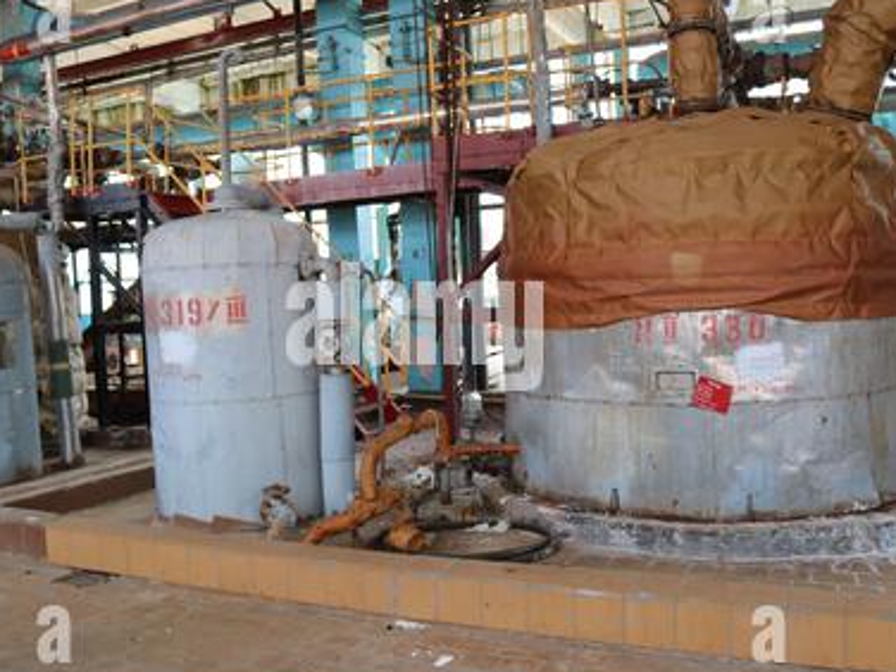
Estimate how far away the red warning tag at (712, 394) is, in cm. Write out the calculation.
Endpoints: (693, 389), (732, 399)
True size ≈ 29.6 cm
Size in the image = √((732 − 693)² + (399 − 389)²) = 40 px
Focal length ≈ 920 px
Depth = focal length × true size ÷ size in the image = 920 × 29.6 ÷ 40 = 680.8 cm
